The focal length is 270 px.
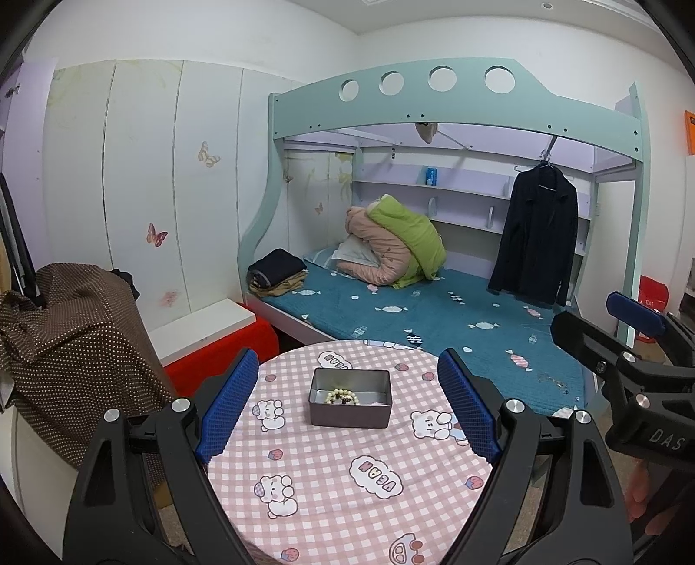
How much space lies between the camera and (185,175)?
1139 millimetres

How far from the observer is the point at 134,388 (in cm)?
49.1

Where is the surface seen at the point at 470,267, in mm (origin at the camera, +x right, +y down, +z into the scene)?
(924, -85, 1872)

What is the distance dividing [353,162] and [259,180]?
0.958 m

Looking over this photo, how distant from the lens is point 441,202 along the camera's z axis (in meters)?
1.835

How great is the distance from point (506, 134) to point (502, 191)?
0.418 meters

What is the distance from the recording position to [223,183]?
1333 millimetres

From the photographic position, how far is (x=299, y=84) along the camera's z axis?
4.864ft

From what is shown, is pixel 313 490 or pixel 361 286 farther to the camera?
pixel 361 286

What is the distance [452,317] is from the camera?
1317 mm

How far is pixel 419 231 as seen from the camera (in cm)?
164.2

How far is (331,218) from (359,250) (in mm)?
542

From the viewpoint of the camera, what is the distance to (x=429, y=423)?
438 mm

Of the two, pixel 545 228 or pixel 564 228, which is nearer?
pixel 564 228

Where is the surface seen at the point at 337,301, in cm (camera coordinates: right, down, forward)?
(-5.9, 12.5, 148.1)

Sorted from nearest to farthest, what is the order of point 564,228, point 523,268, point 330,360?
point 330,360 → point 564,228 → point 523,268

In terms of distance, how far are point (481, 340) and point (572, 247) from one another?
803 millimetres
